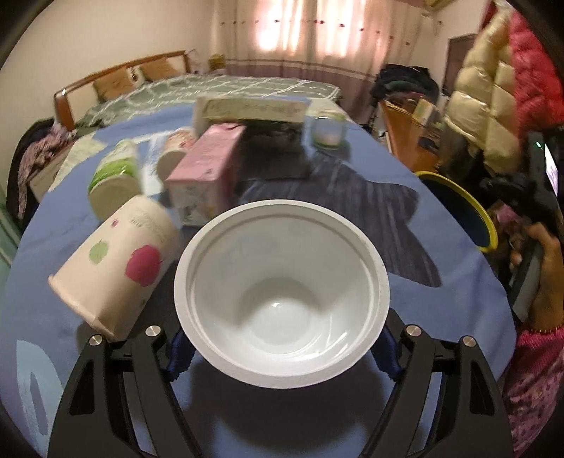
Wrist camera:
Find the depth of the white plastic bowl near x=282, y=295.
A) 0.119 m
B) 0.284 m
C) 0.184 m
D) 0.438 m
A)
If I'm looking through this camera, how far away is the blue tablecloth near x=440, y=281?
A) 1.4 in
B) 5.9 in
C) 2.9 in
B)
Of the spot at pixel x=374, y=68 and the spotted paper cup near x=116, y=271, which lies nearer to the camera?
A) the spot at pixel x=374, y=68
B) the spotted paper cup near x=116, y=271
B)
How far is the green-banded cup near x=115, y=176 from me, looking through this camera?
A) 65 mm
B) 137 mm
B)
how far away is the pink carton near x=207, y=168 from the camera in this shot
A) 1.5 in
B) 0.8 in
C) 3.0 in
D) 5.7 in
D)
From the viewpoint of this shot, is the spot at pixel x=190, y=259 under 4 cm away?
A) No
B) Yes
A)
